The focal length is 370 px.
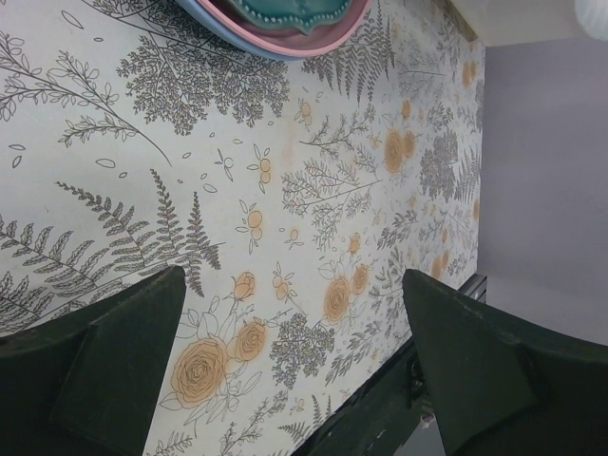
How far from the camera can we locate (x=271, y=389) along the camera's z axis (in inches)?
10.73

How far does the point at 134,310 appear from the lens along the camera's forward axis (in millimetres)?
105

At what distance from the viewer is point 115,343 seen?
0.310 feet

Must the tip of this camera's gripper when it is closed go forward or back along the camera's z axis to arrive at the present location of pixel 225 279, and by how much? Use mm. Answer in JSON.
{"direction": "forward", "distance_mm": 81}

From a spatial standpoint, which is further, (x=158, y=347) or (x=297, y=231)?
(x=297, y=231)

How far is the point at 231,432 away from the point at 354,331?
0.159 m

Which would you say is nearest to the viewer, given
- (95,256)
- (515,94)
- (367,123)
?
(95,256)

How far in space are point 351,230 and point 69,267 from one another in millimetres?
236

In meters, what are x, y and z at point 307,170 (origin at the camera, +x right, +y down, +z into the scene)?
(0.008, -0.046, 0.284)

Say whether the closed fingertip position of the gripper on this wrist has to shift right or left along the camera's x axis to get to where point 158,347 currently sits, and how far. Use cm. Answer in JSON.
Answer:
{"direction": "left", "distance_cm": 4.4}

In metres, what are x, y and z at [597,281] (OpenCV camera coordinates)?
(0.528, 0.088, 0.646)

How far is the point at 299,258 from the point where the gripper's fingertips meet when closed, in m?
0.136

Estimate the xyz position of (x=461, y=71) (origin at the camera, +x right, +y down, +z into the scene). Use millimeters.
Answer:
(245, -238, 549)

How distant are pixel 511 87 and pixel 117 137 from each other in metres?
0.705

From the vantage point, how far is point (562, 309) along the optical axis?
69.2cm

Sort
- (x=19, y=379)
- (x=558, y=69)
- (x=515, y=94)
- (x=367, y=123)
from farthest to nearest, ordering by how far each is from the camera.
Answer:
(x=515, y=94)
(x=558, y=69)
(x=367, y=123)
(x=19, y=379)

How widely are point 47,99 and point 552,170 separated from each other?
29.24 inches

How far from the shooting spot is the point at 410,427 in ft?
1.669

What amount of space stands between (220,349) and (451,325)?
165mm

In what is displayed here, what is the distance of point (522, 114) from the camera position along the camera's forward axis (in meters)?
0.654

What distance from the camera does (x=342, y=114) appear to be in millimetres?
314

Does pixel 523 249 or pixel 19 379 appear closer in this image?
pixel 19 379

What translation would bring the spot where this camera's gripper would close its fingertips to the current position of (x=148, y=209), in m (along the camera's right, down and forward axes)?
(-0.073, -0.029, 0.038)

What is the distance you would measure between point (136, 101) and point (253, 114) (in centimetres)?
7.8

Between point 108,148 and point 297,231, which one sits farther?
point 297,231

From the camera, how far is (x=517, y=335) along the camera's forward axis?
0.258 ft

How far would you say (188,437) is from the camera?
21.8cm
